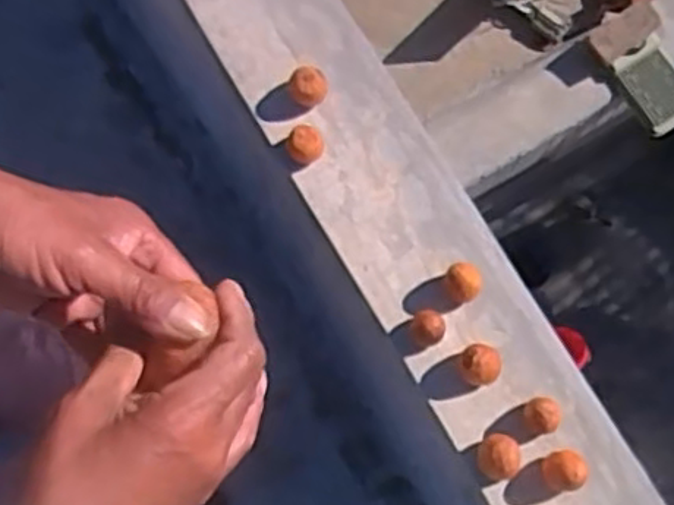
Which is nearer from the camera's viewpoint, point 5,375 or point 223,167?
point 5,375

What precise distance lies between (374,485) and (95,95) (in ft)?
2.848

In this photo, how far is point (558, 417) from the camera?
107.6 cm

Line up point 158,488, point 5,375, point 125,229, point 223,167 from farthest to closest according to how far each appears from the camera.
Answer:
1. point 223,167
2. point 5,375
3. point 125,229
4. point 158,488

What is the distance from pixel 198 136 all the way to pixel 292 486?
2.069 ft

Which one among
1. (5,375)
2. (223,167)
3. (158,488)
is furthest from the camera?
(223,167)

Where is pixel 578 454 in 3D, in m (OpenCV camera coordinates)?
(0.300, 0.252, 1.074)

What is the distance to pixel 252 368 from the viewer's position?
17.49 inches

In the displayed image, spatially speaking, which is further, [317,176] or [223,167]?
[223,167]

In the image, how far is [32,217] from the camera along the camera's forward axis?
0.426 metres

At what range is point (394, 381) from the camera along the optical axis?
1428 mm

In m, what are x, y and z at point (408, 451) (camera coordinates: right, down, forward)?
(0.115, 0.321, 1.400)

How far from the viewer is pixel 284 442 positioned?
1439 mm

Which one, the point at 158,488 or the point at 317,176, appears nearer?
the point at 158,488

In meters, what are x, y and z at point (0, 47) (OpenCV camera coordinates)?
(-0.632, -0.386, 1.668)

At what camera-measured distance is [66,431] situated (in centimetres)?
42.4

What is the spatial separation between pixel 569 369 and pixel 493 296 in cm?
13.8

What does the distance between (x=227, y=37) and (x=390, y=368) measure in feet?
1.905

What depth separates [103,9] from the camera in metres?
1.598

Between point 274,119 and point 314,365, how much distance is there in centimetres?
44.3

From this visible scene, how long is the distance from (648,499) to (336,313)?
572 mm

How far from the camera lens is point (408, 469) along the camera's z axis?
4.594 ft

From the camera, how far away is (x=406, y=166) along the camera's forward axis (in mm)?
1211
